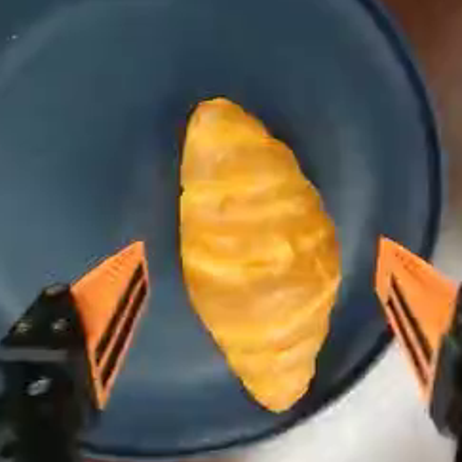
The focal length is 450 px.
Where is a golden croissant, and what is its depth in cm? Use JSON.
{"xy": [257, 232], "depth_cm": 17.4}
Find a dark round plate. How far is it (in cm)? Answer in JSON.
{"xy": [38, 71], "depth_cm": 19.6}
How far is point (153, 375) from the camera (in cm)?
22.8
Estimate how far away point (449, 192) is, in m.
0.23
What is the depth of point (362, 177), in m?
0.21
